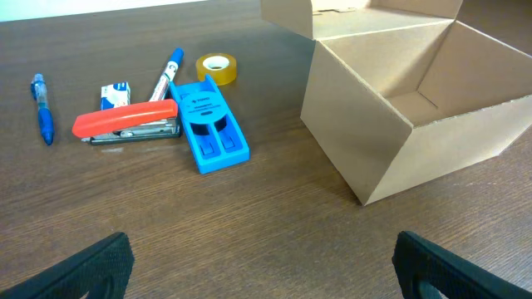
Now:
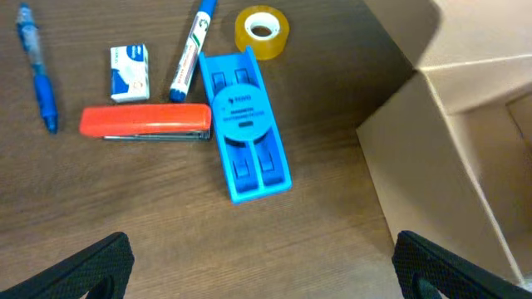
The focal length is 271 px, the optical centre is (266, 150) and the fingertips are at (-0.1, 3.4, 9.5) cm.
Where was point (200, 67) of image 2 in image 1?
[170, 90]
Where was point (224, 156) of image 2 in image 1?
[191, 134]
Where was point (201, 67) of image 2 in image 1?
[171, 90]
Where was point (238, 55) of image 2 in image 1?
[201, 83]
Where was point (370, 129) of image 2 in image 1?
[306, 105]
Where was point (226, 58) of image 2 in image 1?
[191, 85]
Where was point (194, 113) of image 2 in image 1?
[164, 105]
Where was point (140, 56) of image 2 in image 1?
[124, 88]
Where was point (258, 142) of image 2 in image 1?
[220, 130]
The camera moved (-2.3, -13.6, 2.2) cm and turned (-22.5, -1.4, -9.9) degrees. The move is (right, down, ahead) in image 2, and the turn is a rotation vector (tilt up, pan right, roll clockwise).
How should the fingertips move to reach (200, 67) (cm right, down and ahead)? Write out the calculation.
Match in image 1: (170, 90)
Lens distortion: small
Corrected for the turn = (170, 90) rotated by (22.5, 1.4, 9.9) degrees = (183, -58)
Parallax in y = -58 - 67 = -125 px
Pixels from centre = -58 - 150 = -208 px
Depth = (focal length · move down - pixels from centre · move ahead) / parallax = (271 · (-13.6) - (-208) · 2.2) / (-125) = (-3685.6 - (-457.6)) / (-125) = -3228 / (-125) = 25.8 cm
Right of the camera = (x - centre x) · depth / focal length = (200 - 266) · 25.8 / 271 = -6.3 cm
Down from the camera = (y - centre y) · depth / focal length = (67 - 150) · 25.8 / 271 = -7.9 cm
From the fingertips = (right, down, depth) - fingertips = (-6.3, -7.9, 25.8) - (-0.1, 3.4, 9.5) = (-6.2, -11.3, 16.3) cm
Between the fingers? no
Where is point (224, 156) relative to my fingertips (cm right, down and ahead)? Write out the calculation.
Match in image 1: (191, 134)
Lens distortion: small
Corrected for the turn = (191, 134) rotated by (22.5, 1.4, 9.9) degrees = (204, 5)
Parallax in y = 5 - 156 = -151 px
Pixels from centre = 5 - 150 = -145 px
Depth = (focal length · move down - pixels from centre · move ahead) / parallax = (271 · (-13.6) - (-145) · 2.2) / (-151) = (-3685.6 - (-319)) / (-151) = -3366.6 / (-151) = 22.3 cm
Right of the camera = (x - centre x) · depth / focal length = (224 - 266) · 22.3 / 271 = -3.5 cm
Down from the camera = (y - centre y) · depth / focal length = (156 - 150) · 22.3 / 271 = 0.5 cm
From the fingertips = (right, down, depth) - fingertips = (-3.5, 0.5, 22.3) - (-0.1, 3.4, 9.5) = (-3.4, -2.9, 12.8) cm
Between the fingers? no
